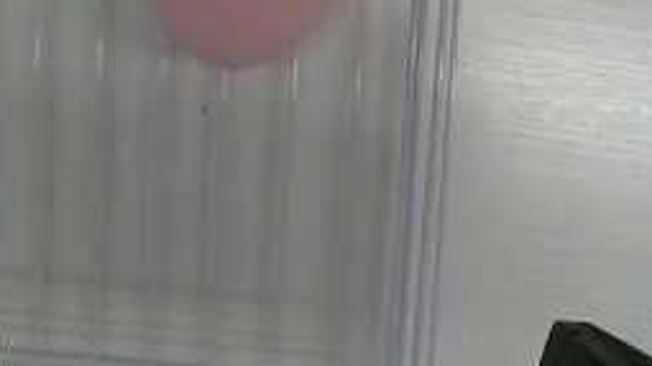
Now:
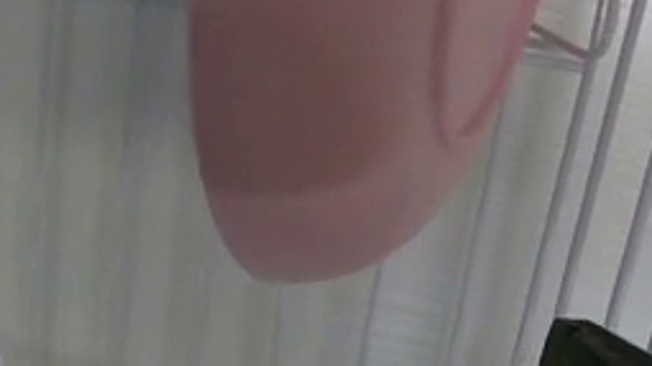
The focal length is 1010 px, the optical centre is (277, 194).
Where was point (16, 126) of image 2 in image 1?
[19, 91]
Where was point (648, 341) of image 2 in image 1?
[500, 205]
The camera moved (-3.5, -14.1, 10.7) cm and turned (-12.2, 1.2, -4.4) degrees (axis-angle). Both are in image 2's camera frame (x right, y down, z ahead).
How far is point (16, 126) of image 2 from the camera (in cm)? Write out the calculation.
In image 1: (19, 91)
Lens distortion: small
With the camera's turn undone = (19, 91) rotated by (12.2, -1.2, 4.4) degrees = (1, -158)
Disparity in y = -158 − 126 = -284 px
Pixels from centre = -158 − 194 = -352 px
Depth = (focal length × move down − pixels from centre × move ahead) / disparity = (1010 × (-14.1) − (-352) × 10.7) / (-284) = (-14241 − (-3766.4)) / (-284) = -10474.6 / (-284) = 36.9 cm
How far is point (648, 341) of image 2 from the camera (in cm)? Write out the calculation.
In image 1: (500, 205)
Lens distortion: small
With the camera's turn undone = (500, 205) rotated by (12.2, -1.2, 4.4) degrees = (489, 5)
Disparity in y = 5 − 341 = -336 px
Pixels from centre = 5 − 194 = -189 px
Depth = (focal length × move down − pixels from centre × move ahead) / disparity = (1010 × (-14.1) − (-189) × 10.7) / (-336) = (-14241 − (-2022.3)) / (-336) = -12218.7 / (-336) = 36.4 cm
